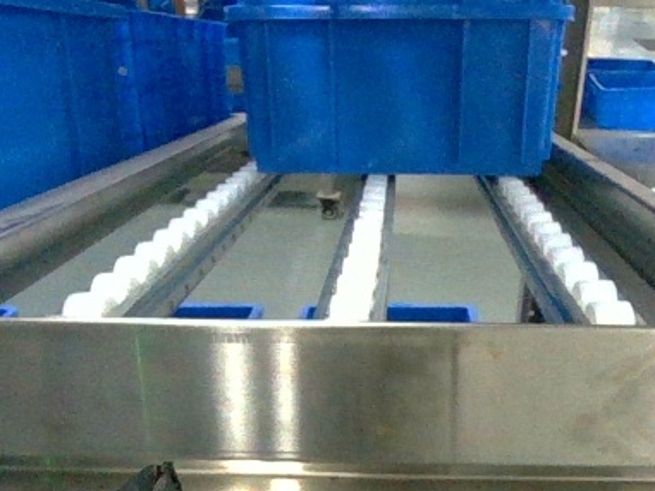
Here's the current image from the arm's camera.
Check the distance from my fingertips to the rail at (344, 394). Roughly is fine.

It measures 20 cm.

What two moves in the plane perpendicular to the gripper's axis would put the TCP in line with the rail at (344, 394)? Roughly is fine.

Go 3 cm left and 11 cm down.

